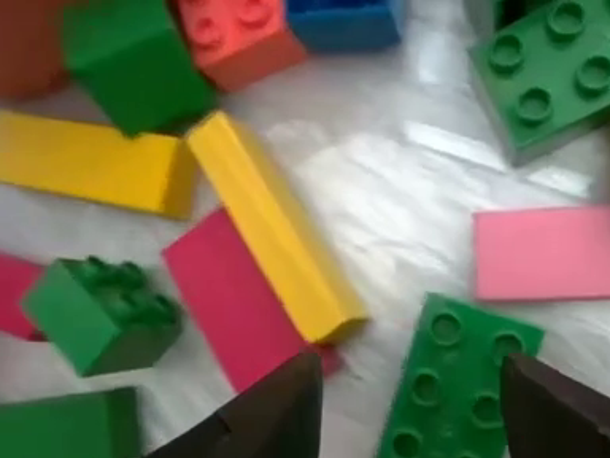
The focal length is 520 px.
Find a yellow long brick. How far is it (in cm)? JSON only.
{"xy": [316, 294], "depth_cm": 14.2}
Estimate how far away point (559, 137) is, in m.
0.140
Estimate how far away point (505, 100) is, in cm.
13.6
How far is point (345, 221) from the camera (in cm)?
16.5
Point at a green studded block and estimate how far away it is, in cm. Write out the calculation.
Position in the image: (108, 323)
Endpoints: (52, 263), (152, 363)
Size in pixels = √((152 − 52)² + (363 − 263)²) = 141 px
Real size ≈ 4.4 cm
Depth = focal length × real size / size in pixels = 520 × 4.4 / 141 = 16.2 cm
